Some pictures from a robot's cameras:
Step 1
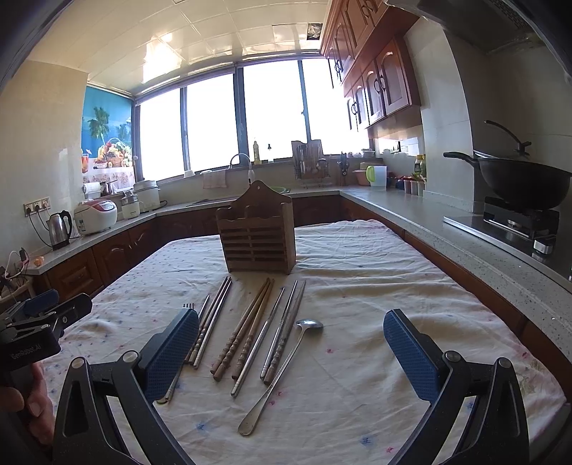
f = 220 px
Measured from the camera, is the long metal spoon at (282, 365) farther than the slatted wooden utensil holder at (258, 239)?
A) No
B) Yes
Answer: A)
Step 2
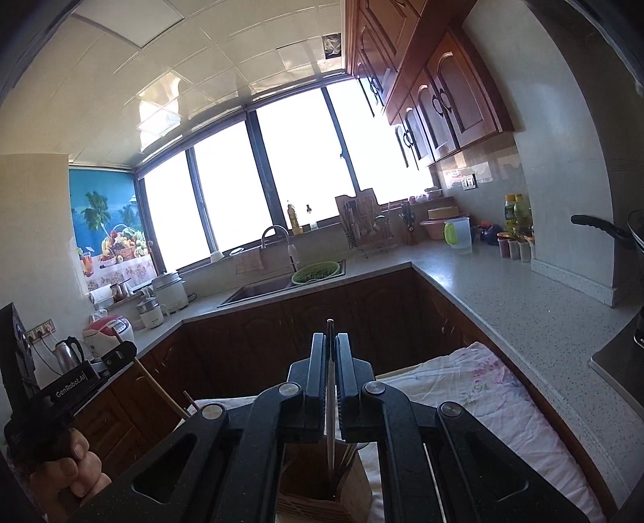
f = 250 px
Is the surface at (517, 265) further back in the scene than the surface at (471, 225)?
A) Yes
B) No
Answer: B)
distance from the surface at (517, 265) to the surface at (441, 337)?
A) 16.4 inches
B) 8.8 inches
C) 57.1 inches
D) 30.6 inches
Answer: A)
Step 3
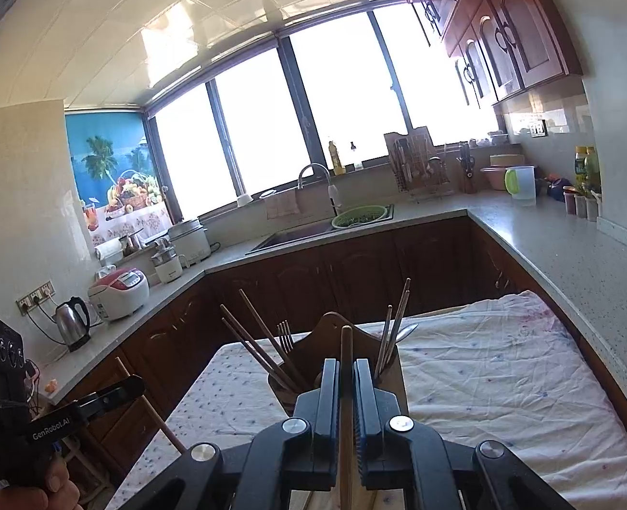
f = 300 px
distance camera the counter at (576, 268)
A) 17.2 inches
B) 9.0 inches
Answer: A)
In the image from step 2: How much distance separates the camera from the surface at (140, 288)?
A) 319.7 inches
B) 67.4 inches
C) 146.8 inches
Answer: B)
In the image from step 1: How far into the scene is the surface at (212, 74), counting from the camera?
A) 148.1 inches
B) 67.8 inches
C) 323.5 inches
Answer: B)
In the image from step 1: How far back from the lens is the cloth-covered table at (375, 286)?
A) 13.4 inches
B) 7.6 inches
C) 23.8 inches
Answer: A)
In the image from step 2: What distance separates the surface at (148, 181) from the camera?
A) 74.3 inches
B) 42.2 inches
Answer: A)
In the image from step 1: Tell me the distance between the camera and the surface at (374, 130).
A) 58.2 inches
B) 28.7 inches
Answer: A)
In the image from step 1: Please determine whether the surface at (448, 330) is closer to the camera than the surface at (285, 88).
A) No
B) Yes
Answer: B)
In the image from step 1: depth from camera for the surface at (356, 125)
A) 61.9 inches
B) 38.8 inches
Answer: A)
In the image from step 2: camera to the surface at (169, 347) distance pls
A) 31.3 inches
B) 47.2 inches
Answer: B)
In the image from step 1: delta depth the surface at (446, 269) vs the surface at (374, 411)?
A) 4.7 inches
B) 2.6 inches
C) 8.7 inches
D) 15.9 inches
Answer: C)
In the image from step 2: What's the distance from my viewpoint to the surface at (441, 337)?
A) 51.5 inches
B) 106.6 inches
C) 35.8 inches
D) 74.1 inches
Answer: C)
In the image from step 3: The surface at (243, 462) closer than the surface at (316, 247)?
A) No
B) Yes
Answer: B)
